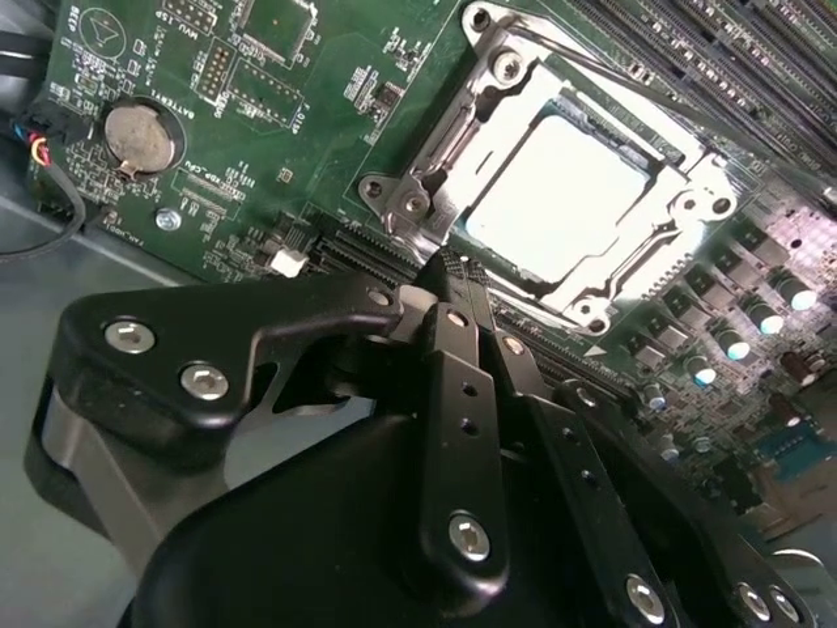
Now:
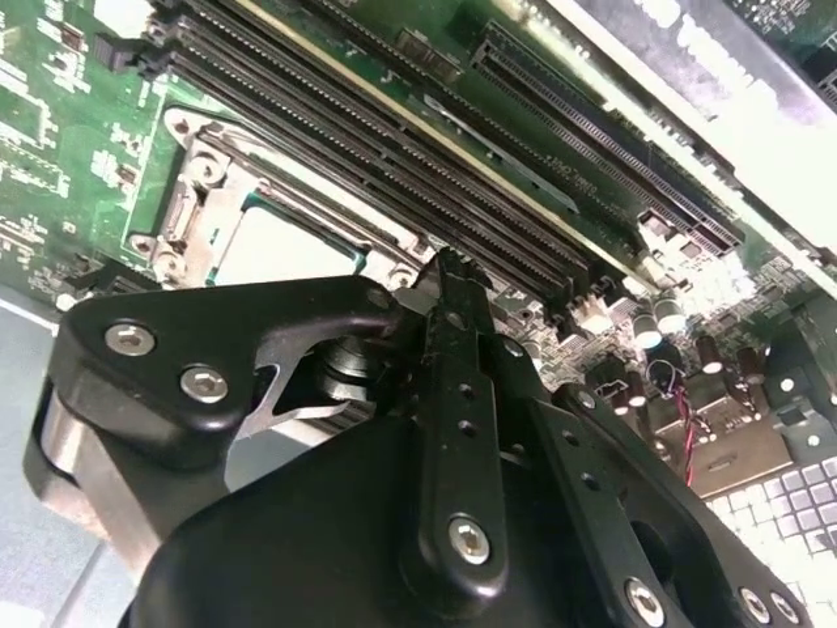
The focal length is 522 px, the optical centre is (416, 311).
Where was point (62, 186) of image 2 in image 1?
[296, 118]
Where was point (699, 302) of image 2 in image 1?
out of view
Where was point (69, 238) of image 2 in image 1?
[280, 190]
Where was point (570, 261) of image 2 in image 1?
out of view
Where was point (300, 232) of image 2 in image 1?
[597, 145]
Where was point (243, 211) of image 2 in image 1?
[534, 124]
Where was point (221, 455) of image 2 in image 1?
on the gripper
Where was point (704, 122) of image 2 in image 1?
out of view
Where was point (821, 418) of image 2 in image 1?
out of view
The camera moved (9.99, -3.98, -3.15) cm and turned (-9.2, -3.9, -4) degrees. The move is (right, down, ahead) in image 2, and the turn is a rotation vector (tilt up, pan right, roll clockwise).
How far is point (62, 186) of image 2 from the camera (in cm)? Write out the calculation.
Same point in image 1: (296, 118)
Lens distortion: small
Without the rotation = (296, 118) rotated by (9.2, 3.9, 4) degrees = (343, 12)
Disparity in x = 343 - 62 = 281 px
Pixels from centre = 343 - 416 = -73 px
Depth = (focal length × move right - pixels from centre × move ahead) / disparity = (522 × 9.99 - (-73) × (-3.15)) / 281 = (5214.78 - 229.95) / 281 = 4984.83 / 281 = 17.7 cm
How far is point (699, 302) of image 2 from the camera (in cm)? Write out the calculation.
Same point in image 1: out of view, so can't triangulate
Estimated depth ≈ 16.9 cm
